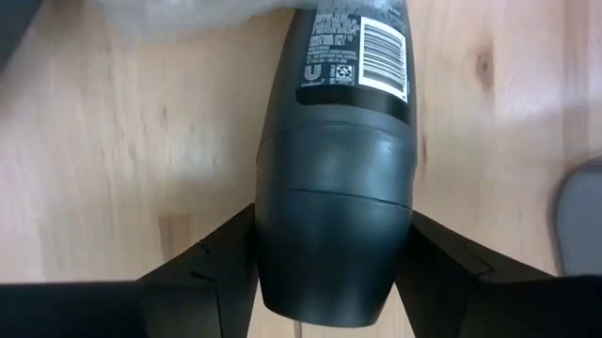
Q: i need the depth for the dark grey oval bottle at (334,141)
(Unit: centimeters) Use a full sentence.
A: The photo places the dark grey oval bottle at (334,141) at a depth of 7.1 cm.
Q: distance camera the point at (166,135)
(Unit: centimeters) Use a full sentence.
A: The range from the camera to the point at (166,135) is 10.1 cm.
Q: How far off is the point at (22,36) from whoever took this picture (centimeters)? Use a full sentence.
A: The point at (22,36) sits 9.1 cm from the camera.
Q: which one closer to camera, the point at (535,148) or the point at (306,100)? Use a full sentence.
A: Between the point at (535,148) and the point at (306,100), the one closer to the camera is the point at (306,100).
Q: How far into the scene is the point at (77,189), counting from the camera (centimeters)? Use a full sentence.
A: The scene depth at the point at (77,189) is 9.8 cm.
Q: How far does the point at (231,207) lie from the point of view of this shot (centimeters)? Use a full sentence.
A: As far as I can tell, the point at (231,207) is 10.6 cm from the camera.
Q: Could you check if the point at (160,192) is closer to the camera than 4.2 cm? Yes or no?
A: no
